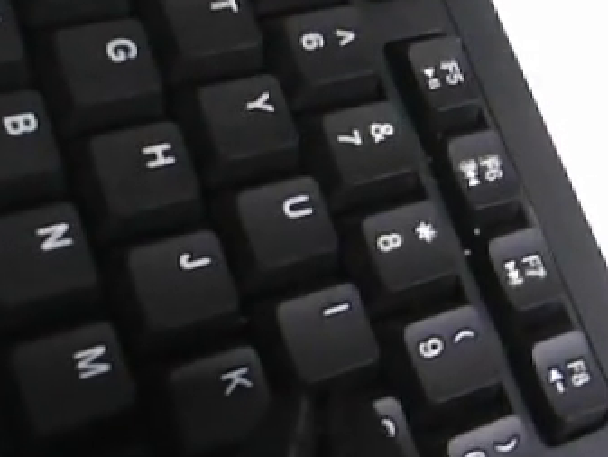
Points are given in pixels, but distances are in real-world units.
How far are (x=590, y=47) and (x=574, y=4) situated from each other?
0.037 ft

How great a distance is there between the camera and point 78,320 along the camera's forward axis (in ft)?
0.43

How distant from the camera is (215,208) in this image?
14.3cm

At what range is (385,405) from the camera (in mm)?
138

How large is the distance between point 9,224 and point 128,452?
0.04 meters

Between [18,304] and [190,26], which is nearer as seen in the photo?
[18,304]

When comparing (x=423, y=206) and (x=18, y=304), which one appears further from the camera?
(x=423, y=206)

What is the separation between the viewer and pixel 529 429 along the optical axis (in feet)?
0.48

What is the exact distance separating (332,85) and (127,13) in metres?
0.04

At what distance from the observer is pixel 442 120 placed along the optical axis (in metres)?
0.16

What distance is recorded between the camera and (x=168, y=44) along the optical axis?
0.488 feet

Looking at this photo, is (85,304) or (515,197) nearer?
(85,304)

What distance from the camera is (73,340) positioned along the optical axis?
5.06 inches

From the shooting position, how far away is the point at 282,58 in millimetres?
155

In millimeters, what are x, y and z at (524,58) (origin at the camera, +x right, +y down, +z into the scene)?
(49, -37, 198)

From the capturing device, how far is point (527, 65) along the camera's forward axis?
0.20 m

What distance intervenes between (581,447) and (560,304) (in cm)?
2.4

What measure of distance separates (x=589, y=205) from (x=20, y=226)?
0.12 metres

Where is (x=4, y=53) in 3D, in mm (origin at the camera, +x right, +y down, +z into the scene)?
(-46, -27, 140)

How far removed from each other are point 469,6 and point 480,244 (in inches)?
1.95

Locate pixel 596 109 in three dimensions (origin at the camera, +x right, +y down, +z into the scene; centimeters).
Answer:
(6.5, -2.7, 20.0)
